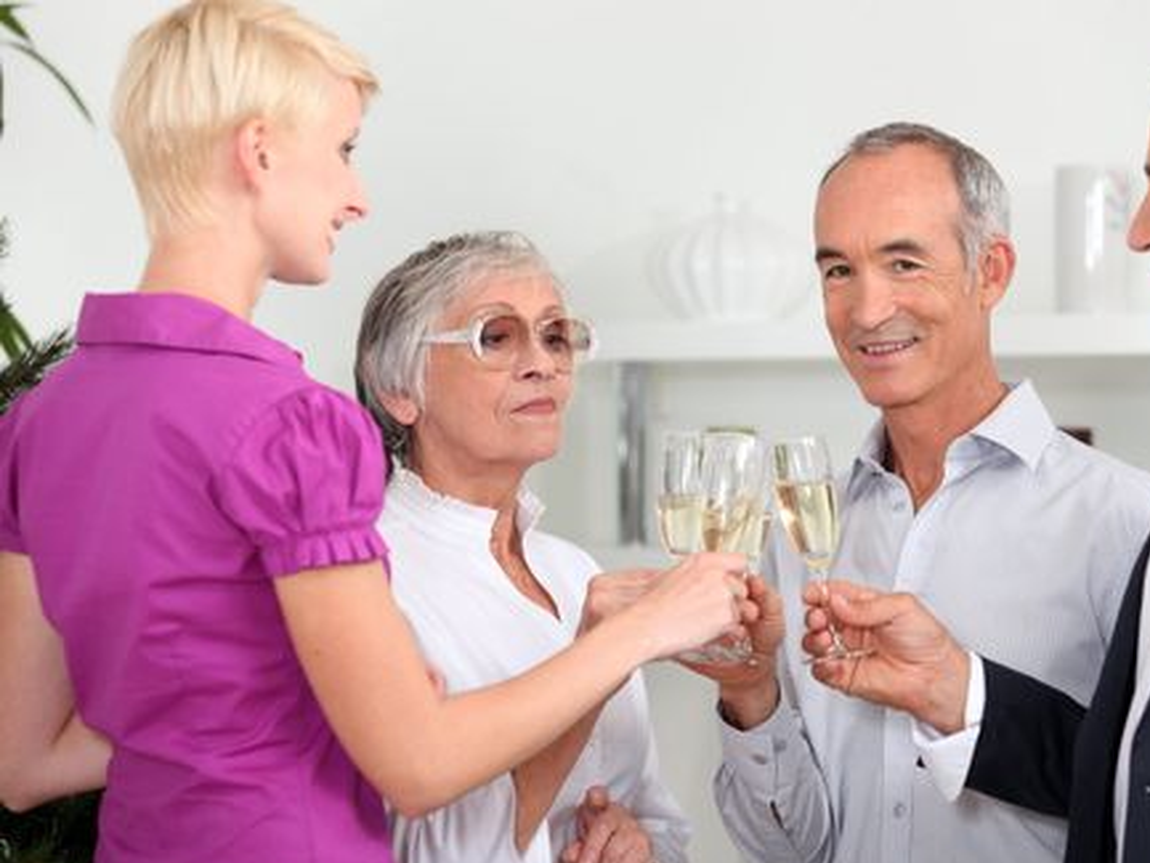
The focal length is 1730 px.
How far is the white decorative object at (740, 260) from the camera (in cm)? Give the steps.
Edge pixels: (650, 263), (810, 263)
Real span: about 34.7 cm
Apparent span = 810 - 650 = 160 px
Distance = focal length * real span / apparent span = 1730 * 34.7 / 160 = 375.2 cm
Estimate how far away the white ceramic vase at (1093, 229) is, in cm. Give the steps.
Edge pixels: (1092, 165), (1092, 313)
Real span: about 30.7 cm
Apparent span = 313 - 165 = 148 px
Distance = focal length * real span / apparent span = 1730 * 30.7 / 148 = 358.9 cm
